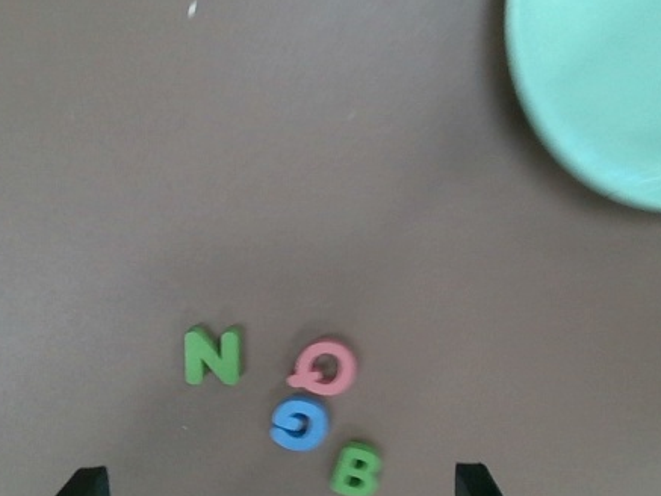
> Using camera axes x forward, y right, z up, what displacement in inches would take the gripper's fingertips to the green letter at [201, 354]?
(6.5, -2.2, 0.3)
